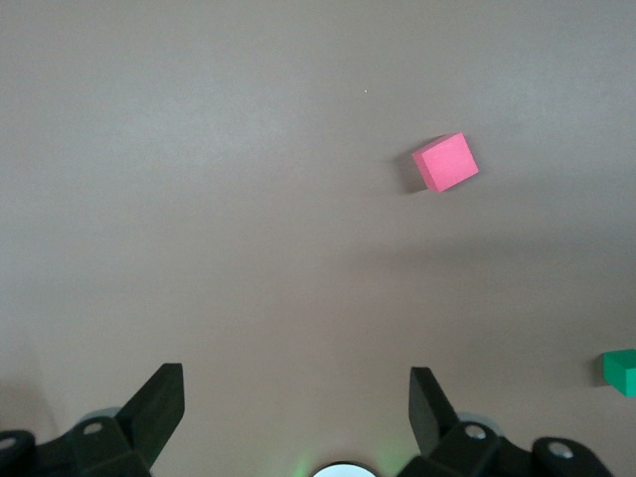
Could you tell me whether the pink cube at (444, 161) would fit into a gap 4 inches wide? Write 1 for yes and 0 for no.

1

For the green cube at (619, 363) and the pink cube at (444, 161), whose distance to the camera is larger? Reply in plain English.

It would be the green cube.

